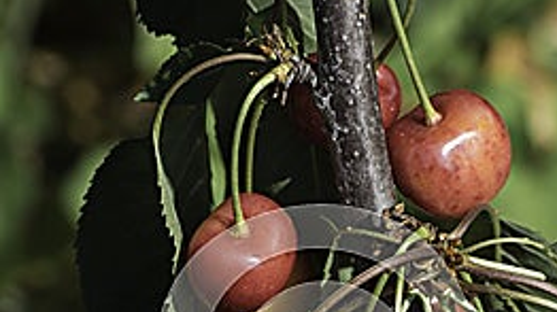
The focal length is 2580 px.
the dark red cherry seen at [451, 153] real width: 0.020 m
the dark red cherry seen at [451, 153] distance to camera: 0.425 m
